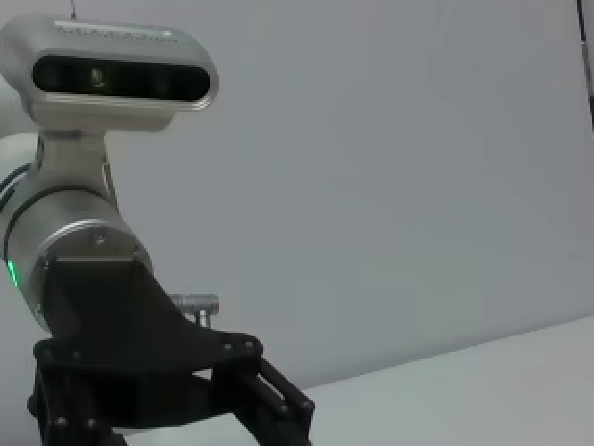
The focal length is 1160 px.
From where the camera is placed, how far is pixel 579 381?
0.848 m

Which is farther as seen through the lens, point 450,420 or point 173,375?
point 450,420

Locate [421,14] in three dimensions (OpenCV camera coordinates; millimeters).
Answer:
(98, -165, 930)

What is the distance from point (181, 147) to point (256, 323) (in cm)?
15.6

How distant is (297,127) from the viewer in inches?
36.16

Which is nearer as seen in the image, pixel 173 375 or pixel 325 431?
pixel 173 375

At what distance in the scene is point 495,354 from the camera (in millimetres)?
944

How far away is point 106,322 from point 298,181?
1.495 ft

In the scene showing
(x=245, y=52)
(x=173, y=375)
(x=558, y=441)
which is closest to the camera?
(x=173, y=375)

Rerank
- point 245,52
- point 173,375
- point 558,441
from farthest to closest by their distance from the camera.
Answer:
point 245,52 > point 558,441 > point 173,375

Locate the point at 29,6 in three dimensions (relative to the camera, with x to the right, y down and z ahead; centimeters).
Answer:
(-19.7, -15.9, 85.8)

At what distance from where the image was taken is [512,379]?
0.878 metres

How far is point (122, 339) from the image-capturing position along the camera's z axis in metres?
0.473

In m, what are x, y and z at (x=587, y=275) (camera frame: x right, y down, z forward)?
(0.247, 0.045, 1.004)

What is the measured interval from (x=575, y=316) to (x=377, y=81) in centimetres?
27.0

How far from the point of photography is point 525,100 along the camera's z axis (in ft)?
3.163

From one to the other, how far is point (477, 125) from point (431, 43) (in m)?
0.078

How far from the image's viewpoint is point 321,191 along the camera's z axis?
0.932 metres

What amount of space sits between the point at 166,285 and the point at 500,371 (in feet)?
0.880

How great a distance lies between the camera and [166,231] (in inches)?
35.63

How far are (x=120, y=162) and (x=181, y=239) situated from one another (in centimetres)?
7.7

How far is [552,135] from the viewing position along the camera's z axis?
97.5 centimetres

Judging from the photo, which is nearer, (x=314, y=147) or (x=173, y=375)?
(x=173, y=375)
